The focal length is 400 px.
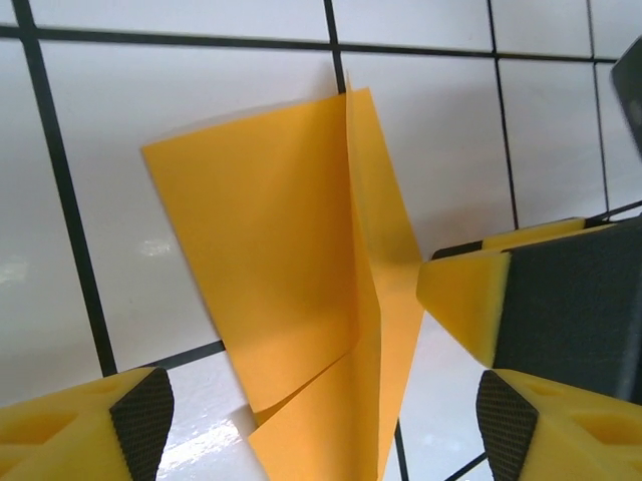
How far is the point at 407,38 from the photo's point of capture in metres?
0.173

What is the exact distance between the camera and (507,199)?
20.9 centimetres

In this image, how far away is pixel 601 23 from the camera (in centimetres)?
25.6

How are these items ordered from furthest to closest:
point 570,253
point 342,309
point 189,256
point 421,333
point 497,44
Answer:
point 497,44
point 421,333
point 342,309
point 189,256
point 570,253

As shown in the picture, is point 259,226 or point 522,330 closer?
point 522,330

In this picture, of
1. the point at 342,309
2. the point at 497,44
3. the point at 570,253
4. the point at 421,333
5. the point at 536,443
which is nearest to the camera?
the point at 536,443

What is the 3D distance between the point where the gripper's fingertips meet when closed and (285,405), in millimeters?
59

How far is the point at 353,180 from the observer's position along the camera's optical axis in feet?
0.518

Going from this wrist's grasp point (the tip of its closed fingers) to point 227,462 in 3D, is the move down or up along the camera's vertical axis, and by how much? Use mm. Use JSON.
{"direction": "down", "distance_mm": 41}

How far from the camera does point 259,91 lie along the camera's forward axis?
0.456 ft

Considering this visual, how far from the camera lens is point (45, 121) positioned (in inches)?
4.26

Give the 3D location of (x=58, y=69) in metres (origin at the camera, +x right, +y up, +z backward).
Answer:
(-0.073, 0.048, -0.109)

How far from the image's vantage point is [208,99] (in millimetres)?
130

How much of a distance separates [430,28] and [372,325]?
136 mm

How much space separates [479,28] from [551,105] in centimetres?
6.9

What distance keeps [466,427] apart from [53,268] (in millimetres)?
190

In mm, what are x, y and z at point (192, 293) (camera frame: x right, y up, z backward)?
(-41, -16, -128)

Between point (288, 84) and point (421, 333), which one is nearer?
point (288, 84)

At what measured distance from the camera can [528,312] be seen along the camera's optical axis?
11.1 centimetres

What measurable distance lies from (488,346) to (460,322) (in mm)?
11

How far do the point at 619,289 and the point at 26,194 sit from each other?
0.158 m

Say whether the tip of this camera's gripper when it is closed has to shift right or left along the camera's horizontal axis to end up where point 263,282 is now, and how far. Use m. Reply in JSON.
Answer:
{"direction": "left", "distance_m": 0.021}

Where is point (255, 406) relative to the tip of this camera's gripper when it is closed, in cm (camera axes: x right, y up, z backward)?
(-2.4, -2.4, -4.6)

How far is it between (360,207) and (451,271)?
0.046 m

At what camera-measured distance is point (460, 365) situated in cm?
19.2

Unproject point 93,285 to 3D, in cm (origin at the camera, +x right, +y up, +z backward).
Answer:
(-6.5, -1.2, -11.4)

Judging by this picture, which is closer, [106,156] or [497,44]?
[106,156]
